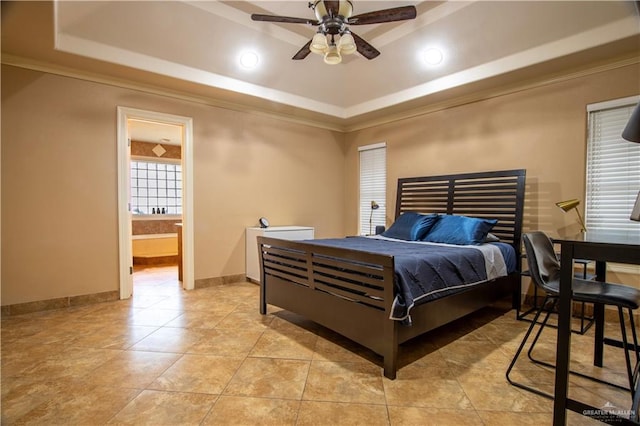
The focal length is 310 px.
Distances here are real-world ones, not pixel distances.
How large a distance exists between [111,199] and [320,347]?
2.95m

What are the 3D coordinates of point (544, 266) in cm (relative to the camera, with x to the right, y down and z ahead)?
(147, 35, 202)

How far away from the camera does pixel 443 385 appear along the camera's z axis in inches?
76.5

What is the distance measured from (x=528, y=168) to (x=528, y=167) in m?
0.01

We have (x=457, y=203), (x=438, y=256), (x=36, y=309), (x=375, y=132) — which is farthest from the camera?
(x=375, y=132)

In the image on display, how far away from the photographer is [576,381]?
6.48ft

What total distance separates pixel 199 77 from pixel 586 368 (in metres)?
4.53

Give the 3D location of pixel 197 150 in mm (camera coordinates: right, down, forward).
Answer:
(-1656, -845, 4188)

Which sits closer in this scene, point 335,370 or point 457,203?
point 335,370

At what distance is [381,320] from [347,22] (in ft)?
7.58

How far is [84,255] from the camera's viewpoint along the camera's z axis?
136 inches

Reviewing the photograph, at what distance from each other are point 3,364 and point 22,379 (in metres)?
0.35

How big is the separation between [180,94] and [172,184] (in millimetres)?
4179

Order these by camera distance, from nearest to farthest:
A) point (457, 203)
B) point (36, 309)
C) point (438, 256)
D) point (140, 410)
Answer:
point (140, 410) → point (438, 256) → point (36, 309) → point (457, 203)

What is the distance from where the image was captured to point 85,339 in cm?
258

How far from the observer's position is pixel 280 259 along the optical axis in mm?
2971

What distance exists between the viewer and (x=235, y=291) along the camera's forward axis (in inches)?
161

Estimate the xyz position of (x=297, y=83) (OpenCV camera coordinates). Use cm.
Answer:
(-32, -185, 441)

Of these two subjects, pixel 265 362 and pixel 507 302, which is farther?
pixel 507 302

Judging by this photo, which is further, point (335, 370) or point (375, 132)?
point (375, 132)

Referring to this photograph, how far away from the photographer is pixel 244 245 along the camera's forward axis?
465cm

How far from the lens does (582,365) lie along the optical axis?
218 cm

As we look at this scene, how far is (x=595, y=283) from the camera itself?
1951mm
